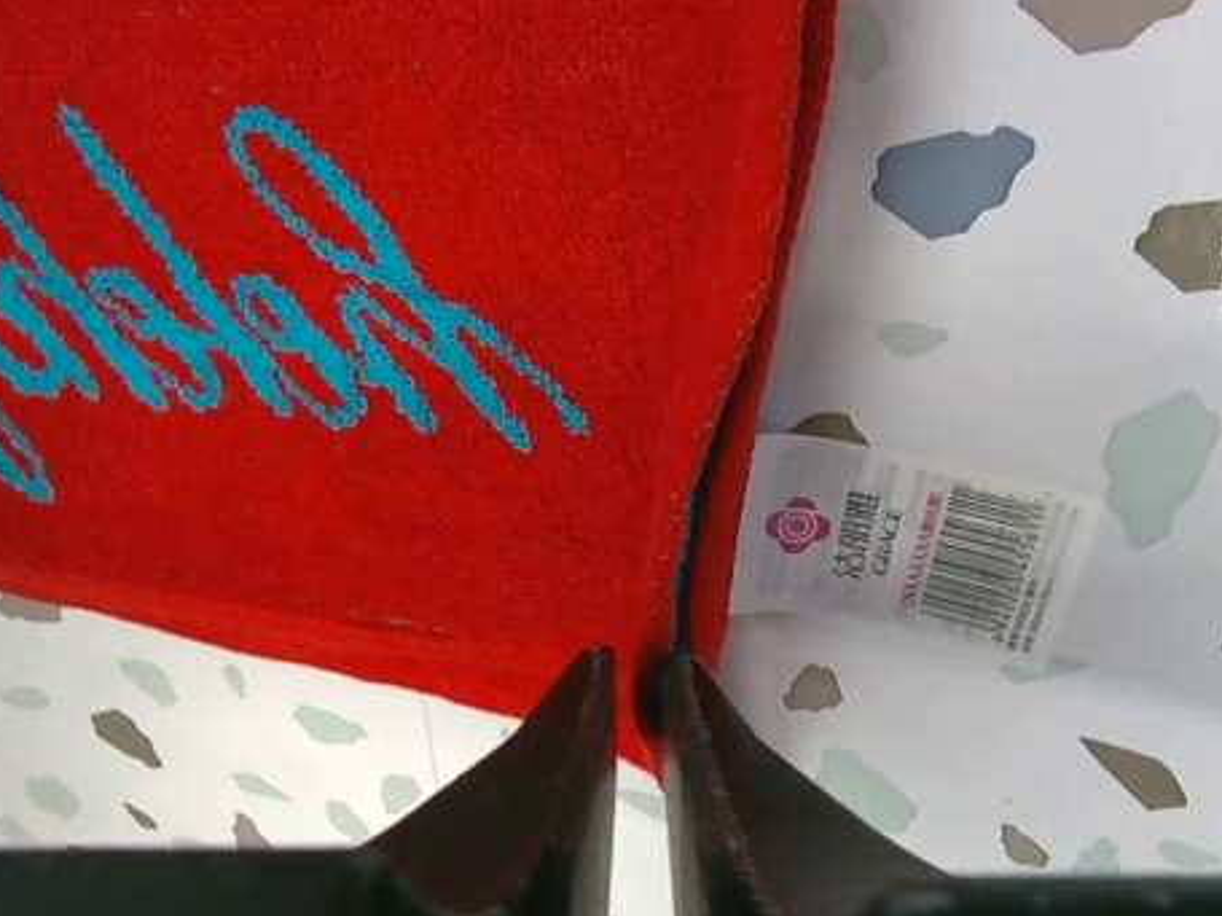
lens-to-white barcode tag at (860, 533) distance	0.156 m
the white barcode tag at (860, 533) size along longest axis	0.048 m
